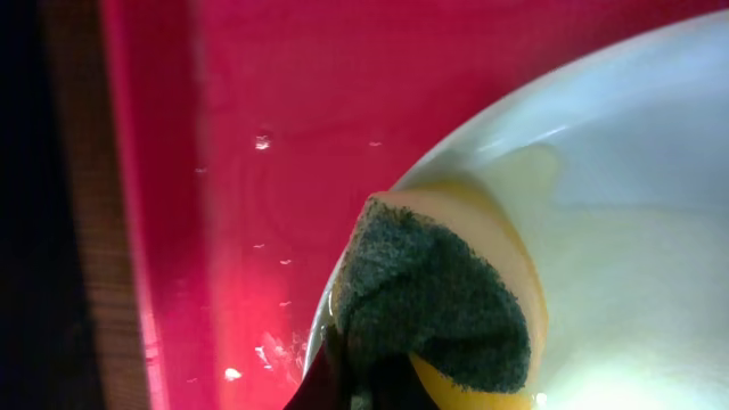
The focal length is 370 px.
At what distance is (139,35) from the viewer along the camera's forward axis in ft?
0.355

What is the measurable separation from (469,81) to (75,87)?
0.399ft

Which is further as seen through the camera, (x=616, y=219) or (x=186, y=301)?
(x=186, y=301)

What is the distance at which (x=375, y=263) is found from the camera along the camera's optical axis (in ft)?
0.272

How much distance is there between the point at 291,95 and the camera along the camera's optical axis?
0.102m

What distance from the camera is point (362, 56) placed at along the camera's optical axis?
0.096 metres

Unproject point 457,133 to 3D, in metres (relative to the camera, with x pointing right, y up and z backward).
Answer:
(0.023, 0.018, -0.094)

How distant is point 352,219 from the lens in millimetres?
105

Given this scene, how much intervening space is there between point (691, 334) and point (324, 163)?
0.104 meters

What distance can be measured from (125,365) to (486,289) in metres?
0.137

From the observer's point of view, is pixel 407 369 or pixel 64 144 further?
pixel 64 144

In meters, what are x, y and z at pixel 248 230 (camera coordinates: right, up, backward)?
(-0.036, -0.008, -0.113)

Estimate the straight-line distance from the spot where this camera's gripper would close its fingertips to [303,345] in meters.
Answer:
0.032

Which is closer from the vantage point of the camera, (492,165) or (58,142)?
(492,165)

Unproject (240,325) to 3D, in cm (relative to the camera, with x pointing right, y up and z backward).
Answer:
(-4.1, -3.9, -12.2)

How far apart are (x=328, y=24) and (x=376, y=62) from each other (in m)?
0.016

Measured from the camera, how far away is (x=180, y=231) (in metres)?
0.119

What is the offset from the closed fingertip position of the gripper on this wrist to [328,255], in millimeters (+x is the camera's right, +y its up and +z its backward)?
(-10, 19, -14)

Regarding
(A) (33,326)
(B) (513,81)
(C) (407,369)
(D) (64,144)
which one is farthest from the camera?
(A) (33,326)

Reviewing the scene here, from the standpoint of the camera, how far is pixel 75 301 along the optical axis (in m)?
0.136

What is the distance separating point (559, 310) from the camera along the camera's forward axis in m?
0.098

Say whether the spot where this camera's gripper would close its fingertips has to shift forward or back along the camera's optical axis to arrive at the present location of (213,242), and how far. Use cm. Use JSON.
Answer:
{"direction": "forward", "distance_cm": 2.2}

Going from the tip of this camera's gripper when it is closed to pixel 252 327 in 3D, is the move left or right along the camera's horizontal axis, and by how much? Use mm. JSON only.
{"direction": "left", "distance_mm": 36}

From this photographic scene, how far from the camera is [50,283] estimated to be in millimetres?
137

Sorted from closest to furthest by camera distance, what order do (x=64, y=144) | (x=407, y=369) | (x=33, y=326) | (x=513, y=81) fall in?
(x=407, y=369) → (x=513, y=81) → (x=64, y=144) → (x=33, y=326)

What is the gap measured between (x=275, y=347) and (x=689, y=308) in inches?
4.58
